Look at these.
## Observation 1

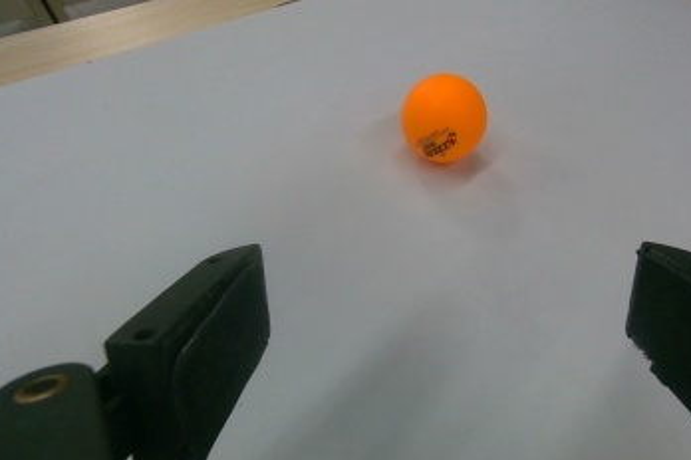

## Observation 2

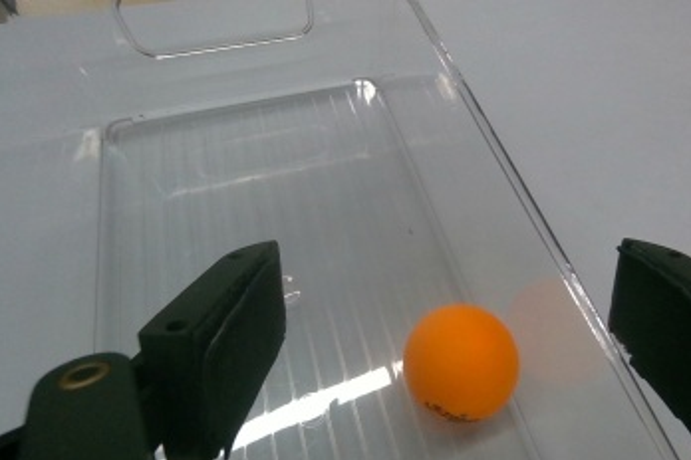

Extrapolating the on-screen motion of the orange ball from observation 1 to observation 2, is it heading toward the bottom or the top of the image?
the bottom
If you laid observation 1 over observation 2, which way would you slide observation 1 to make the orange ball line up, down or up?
down
